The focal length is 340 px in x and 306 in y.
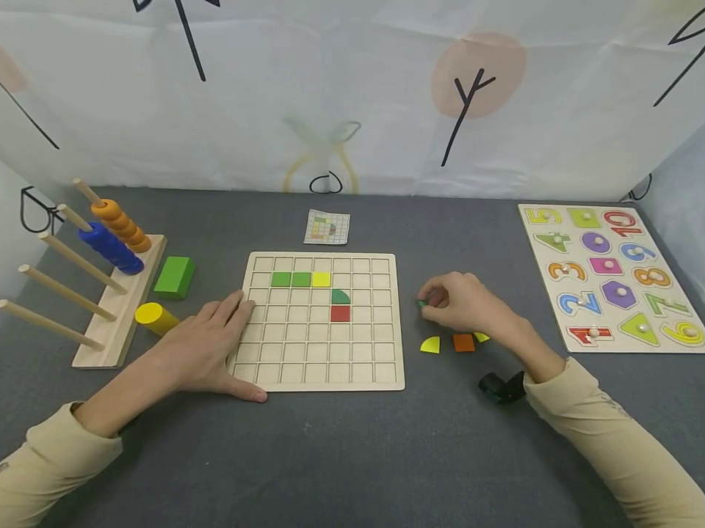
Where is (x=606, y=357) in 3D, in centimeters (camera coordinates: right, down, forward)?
(34.8, 14.2, 45.5)

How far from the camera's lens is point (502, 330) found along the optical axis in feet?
1.150

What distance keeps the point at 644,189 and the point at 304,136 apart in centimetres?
63.7

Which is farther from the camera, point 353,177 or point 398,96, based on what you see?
point 353,177

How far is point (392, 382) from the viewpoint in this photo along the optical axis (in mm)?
430

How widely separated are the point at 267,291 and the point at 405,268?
0.682ft

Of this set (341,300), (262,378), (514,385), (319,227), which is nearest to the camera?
(514,385)

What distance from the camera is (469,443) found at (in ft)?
1.305

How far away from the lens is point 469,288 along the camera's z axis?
393 mm

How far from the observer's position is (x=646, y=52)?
396mm

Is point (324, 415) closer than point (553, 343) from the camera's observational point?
Yes

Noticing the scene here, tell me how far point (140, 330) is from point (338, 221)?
0.328 metres

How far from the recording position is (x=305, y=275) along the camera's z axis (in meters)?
0.513

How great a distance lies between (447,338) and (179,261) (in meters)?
0.392

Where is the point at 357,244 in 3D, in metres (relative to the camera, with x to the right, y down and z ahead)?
(0.009, -0.036, 0.553)

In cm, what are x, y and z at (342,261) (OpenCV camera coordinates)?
(-1.4, -0.4, 52.8)

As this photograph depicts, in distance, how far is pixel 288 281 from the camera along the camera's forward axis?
50.7 centimetres

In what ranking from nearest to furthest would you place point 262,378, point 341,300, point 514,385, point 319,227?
point 514,385, point 262,378, point 341,300, point 319,227

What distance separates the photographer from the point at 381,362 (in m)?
0.446

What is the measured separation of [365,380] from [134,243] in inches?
15.11

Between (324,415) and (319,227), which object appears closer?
(324,415)

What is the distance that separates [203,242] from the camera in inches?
21.73

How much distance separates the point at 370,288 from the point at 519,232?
0.286 metres
